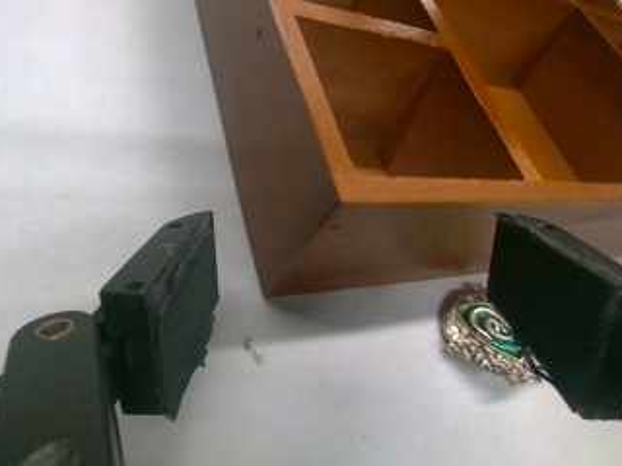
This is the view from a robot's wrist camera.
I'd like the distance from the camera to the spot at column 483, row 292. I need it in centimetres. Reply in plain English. Roughly 15.4 centimetres from the viewpoint.
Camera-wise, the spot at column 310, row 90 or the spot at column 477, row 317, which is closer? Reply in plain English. The spot at column 310, row 90 is closer to the camera.
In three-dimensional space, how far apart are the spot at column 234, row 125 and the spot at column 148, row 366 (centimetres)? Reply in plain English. Somewhere around 9.5 centimetres.
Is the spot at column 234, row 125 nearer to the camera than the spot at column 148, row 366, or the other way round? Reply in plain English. The closer one is the spot at column 148, row 366.
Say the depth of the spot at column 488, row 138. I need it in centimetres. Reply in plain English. It's roughly 12.4 centimetres from the lens.
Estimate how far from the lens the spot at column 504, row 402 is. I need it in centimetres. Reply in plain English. Depth: 13.7 centimetres.
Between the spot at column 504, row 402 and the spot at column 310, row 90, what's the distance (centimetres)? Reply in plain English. Around 11.6 centimetres.
